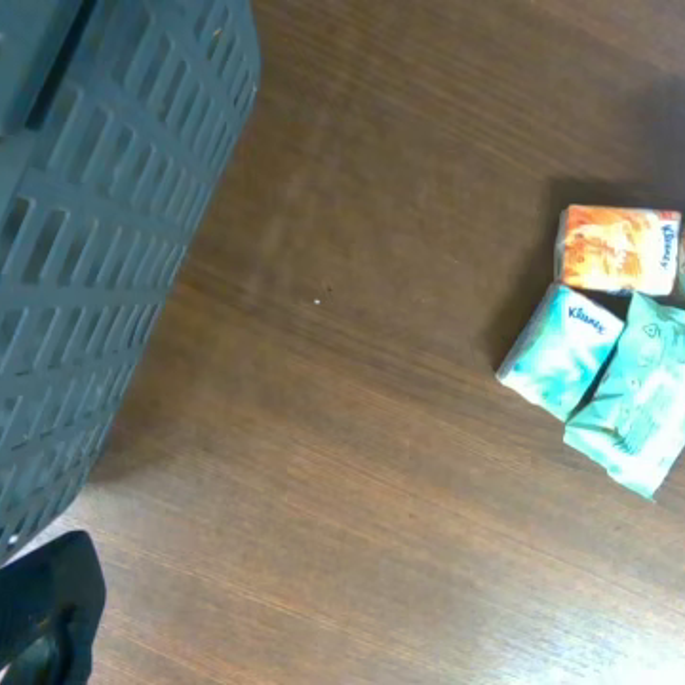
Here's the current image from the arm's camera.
the grey basket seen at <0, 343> along-axis distance ahead of gripper (millimeters): 115
the crinkled packet seen at <630, 429> ahead of fingertips along the gripper's axis (millimeters): 251
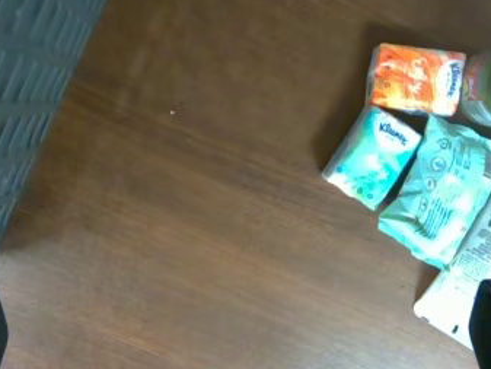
the small green packet seen at <430, 216> along-axis distance ahead of gripper (millimeters): 248
the orange packet seen at <413, 82> ahead of fingertips along the gripper's axis (millimeters): 306
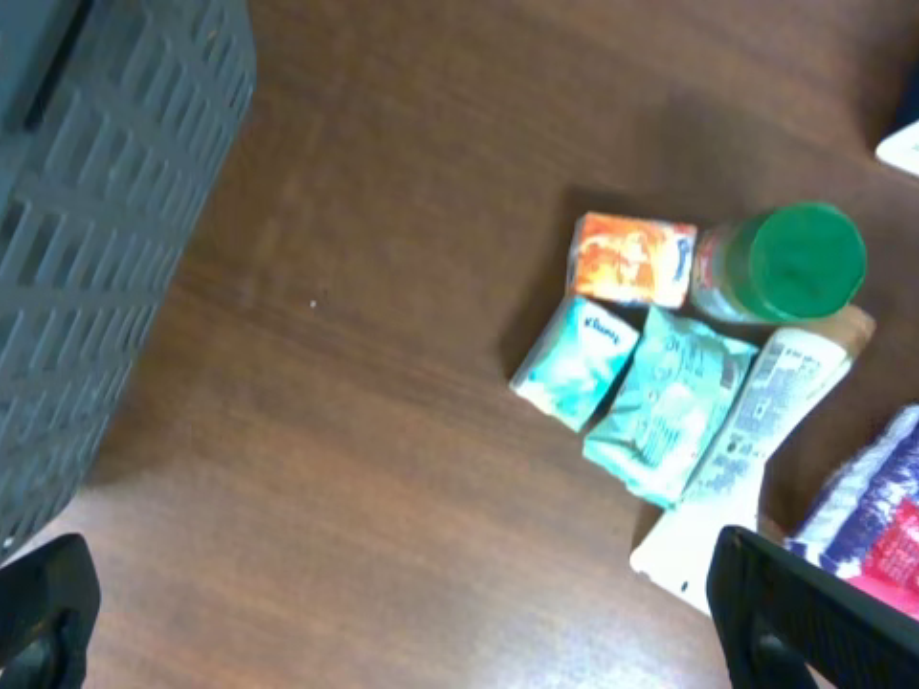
the orange packet seen at <628, 266> along-axis distance ahead of gripper (millimeters): 308
the small green packet seen at <650, 439> ahead of fingertips along the gripper's axis (millimeters): 250
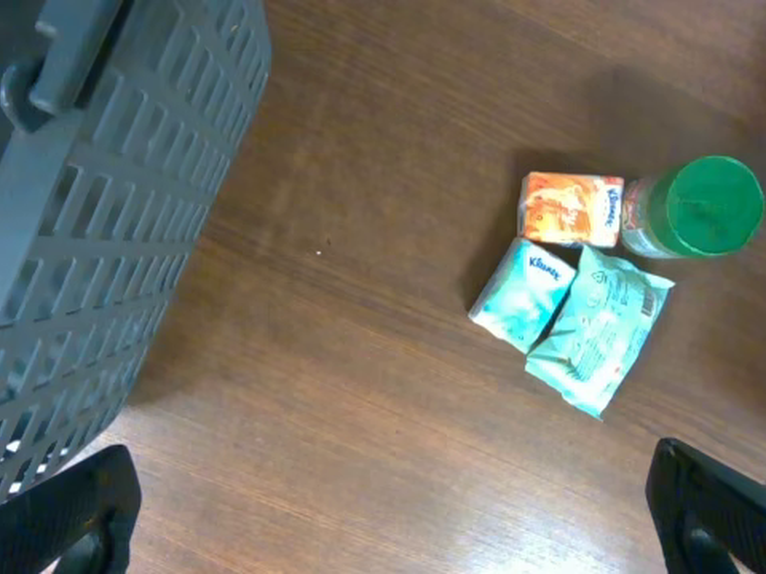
the crinkled packet seen at <581, 359> along-axis distance ahead of gripper (millimeters): 251
the grey basket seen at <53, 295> ahead of fingertips along the gripper's axis (millimeters): 117
